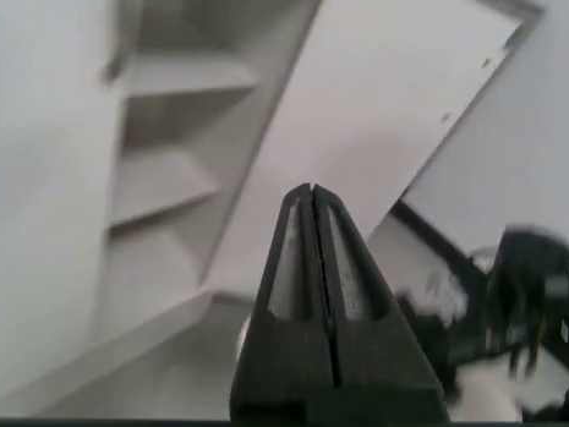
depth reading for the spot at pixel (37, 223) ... 25.8 centimetres
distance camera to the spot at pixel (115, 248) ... 56.5 centimetres
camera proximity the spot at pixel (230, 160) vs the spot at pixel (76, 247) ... the spot at pixel (76, 247)
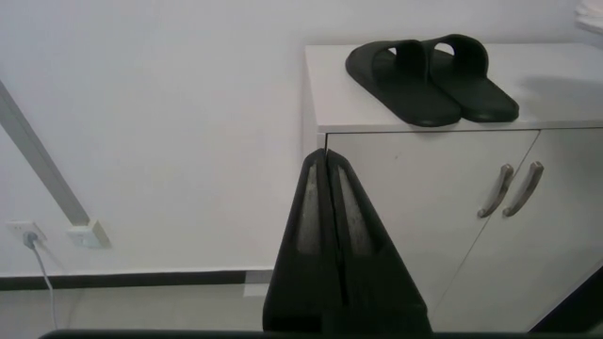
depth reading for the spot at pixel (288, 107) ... 51.9 centimetres
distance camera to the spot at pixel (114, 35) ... 43.8 centimetres
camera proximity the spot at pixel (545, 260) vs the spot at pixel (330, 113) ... the spot at pixel (330, 113)
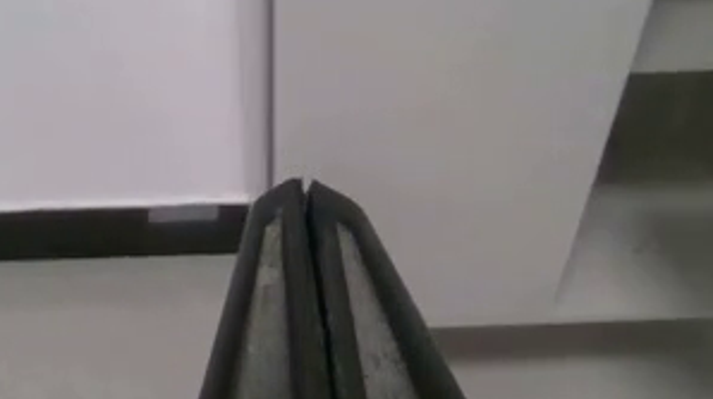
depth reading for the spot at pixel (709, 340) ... 71.7 centimetres
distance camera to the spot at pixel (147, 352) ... 66.0 centimetres
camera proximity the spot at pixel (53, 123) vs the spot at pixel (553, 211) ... the spot at pixel (553, 211)
